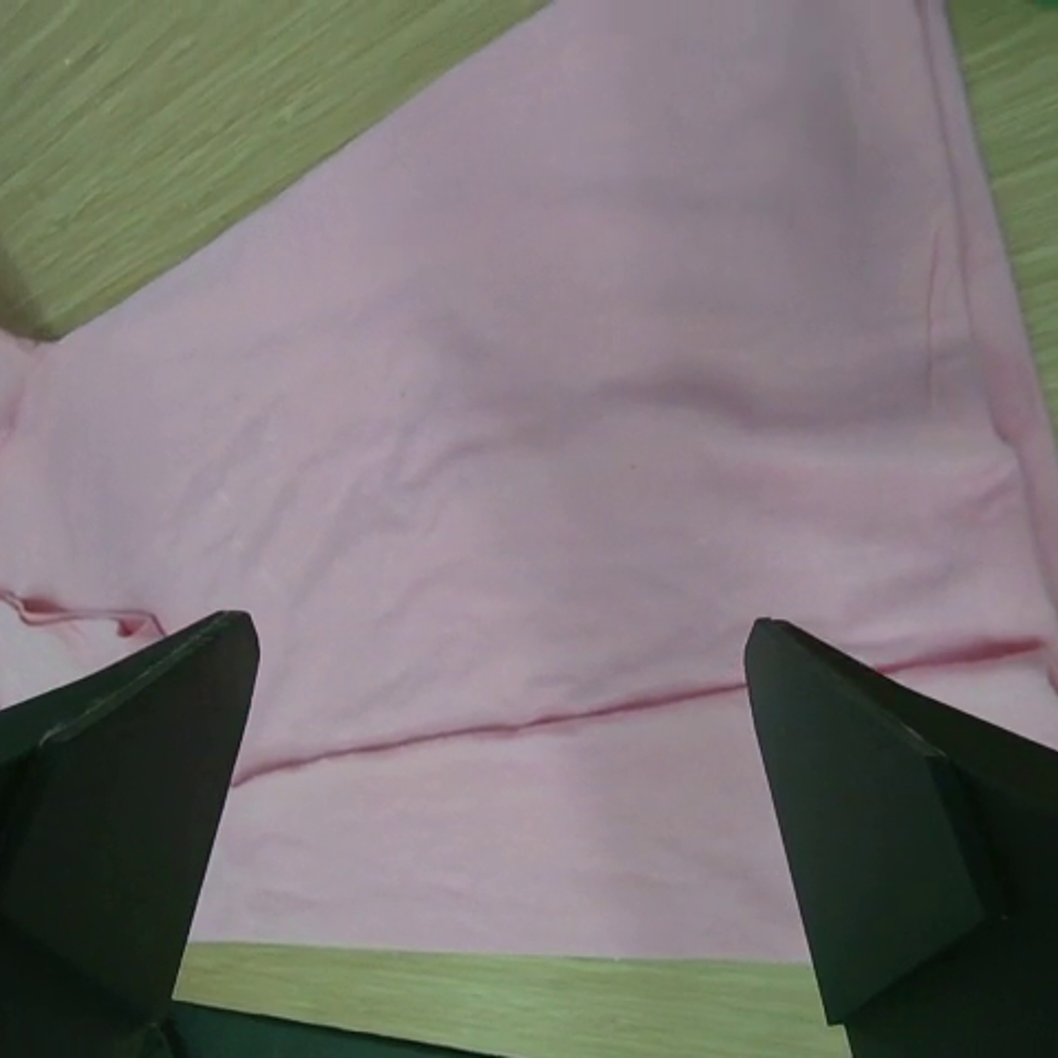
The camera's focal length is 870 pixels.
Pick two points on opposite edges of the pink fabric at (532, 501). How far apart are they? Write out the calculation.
Real span ≈ 35.1 cm
Edges: (340, 155), (786, 958)
Span in the image = √((786 - 340)² + (958 - 155)²) = 919 px
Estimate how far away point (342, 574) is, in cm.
38.6
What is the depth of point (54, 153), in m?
0.41
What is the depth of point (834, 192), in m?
0.25
